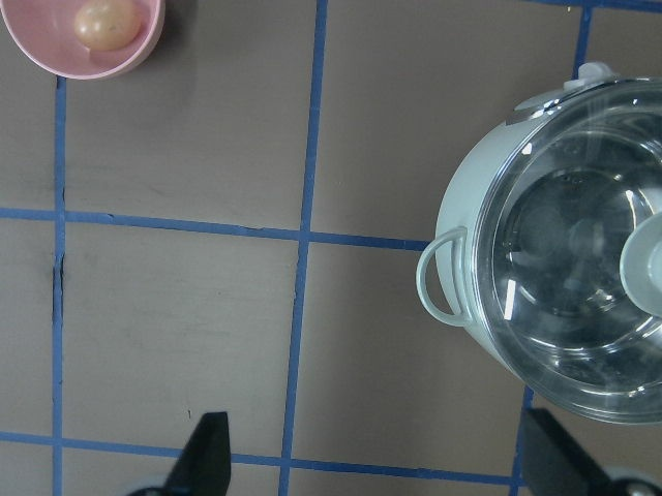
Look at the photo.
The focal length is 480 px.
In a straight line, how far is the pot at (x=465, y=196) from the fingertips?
The fingertips are 24.3 cm from the pot at (x=465, y=196).
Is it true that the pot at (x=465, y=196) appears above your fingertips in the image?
Yes.
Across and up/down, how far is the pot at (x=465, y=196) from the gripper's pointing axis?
The in-plane displacement from the gripper axis to the pot at (x=465, y=196) amounts to 8.6 cm to the right and 7.4 cm up.
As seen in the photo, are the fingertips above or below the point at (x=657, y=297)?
In the photo, the fingertips are below the point at (x=657, y=297).
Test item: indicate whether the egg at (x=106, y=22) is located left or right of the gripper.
Pretty sure it's left.
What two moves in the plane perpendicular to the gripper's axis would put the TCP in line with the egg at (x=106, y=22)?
The in-plane displacement from the gripper axis to the egg at (x=106, y=22) amounts to 21.2 cm to the left and 22.4 cm up.
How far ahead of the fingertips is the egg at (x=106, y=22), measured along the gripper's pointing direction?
27.9 cm in the pointing direction.
